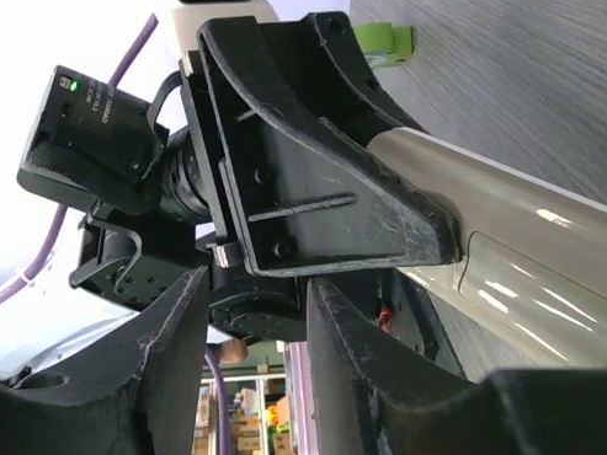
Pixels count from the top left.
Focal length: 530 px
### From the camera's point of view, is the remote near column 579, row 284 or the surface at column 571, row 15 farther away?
surface at column 571, row 15

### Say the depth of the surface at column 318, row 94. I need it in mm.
224

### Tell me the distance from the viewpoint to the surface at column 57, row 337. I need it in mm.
393

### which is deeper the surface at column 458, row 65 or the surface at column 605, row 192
surface at column 458, row 65

